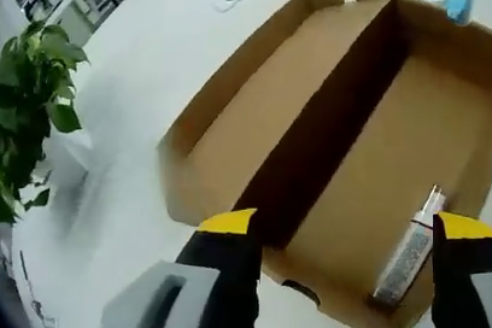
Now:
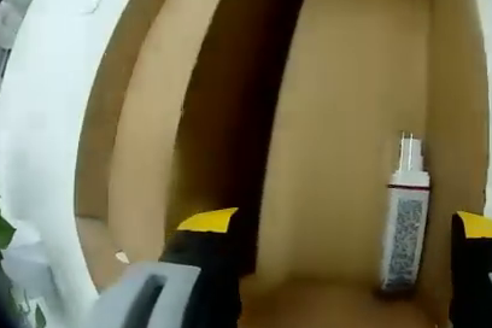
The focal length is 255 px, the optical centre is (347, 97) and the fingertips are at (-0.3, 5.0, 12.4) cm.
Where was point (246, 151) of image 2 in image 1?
[318, 166]
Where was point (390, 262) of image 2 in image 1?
[387, 276]
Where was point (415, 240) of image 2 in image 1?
[413, 265]
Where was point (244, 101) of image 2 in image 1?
[332, 132]
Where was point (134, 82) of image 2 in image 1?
[255, 79]
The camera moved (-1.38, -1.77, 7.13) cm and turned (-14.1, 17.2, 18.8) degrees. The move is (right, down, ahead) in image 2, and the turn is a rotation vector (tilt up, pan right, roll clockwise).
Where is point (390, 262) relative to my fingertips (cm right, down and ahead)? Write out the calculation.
Same point in image 1: (387, 276)
Lens distortion: noticeable, but triangulation still works here
Corrected for the turn = (387, 276) rotated by (14.1, -17.2, -18.8) degrees = (349, 185)
Disparity in y = 185 - 262 = -77 px
Pixels from centre = 185 - 97 = 88 px
Depth = (focal length · move down - pixels from centre · move ahead) / disparity = (255 · (-1.77) - 88 · 7.13) / (-77) = (-451.35 - 627.44) / (-77) = -1078.79 / (-77) = 14.0 cm
Right of the camera ≈ 2.8 cm
Down from the camera ≈ 10.8 cm
Offset = (right, down, depth) - fingertips = (2.8, 10.8, 14.0) - (-0.3, 5.0, 12.4) = (3.1, 5.8, 1.6) cm
Would closing now pinch that exact spot? no
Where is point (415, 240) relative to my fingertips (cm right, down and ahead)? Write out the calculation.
Same point in image 1: (413, 265)
Lens distortion: too large to triangulate
Depth ≈ 14.9 cm
Right of the camera ≈ 4.6 cm
Down from the camera ≈ 9.7 cm
Offset = (right, down, depth) - fingertips = (4.6, 9.7, 14.9) - (-0.3, 5.0, 12.4) = (4.9, 4.7, 2.5) cm
Would closing now pinch that exact spot? no
